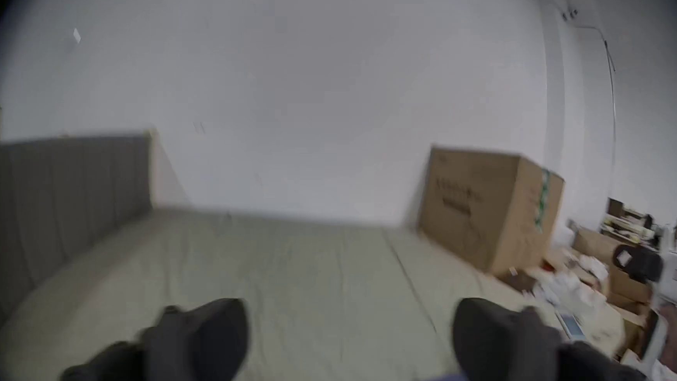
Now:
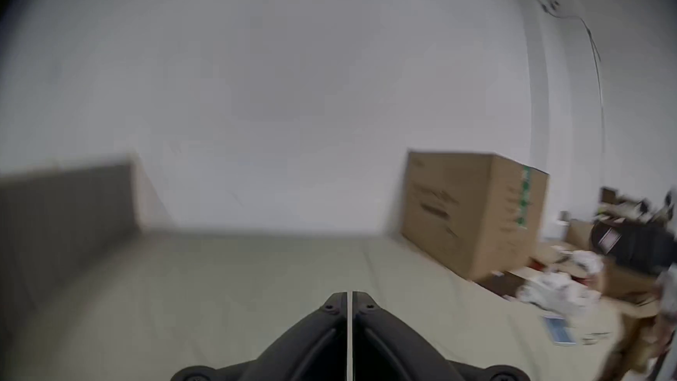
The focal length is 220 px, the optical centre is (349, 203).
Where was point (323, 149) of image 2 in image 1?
[351, 138]
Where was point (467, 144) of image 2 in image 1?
[486, 145]
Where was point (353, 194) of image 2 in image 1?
[376, 185]
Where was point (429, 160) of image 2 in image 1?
[454, 157]
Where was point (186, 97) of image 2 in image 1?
[212, 74]
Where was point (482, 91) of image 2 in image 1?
[503, 94]
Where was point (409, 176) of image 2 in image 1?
[432, 171]
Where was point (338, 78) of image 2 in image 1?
[370, 69]
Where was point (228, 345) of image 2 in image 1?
[265, 333]
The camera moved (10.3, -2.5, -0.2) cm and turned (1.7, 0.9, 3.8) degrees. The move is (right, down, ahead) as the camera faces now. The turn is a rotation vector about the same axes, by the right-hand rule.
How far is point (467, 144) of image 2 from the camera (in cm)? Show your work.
In image 1: (486, 145)
Lens distortion: too large to triangulate
Estimated depth ≈ 136.0 cm
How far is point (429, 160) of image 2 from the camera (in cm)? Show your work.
In image 1: (454, 157)
Lens distortion: too large to triangulate
Estimated depth ≈ 105.4 cm
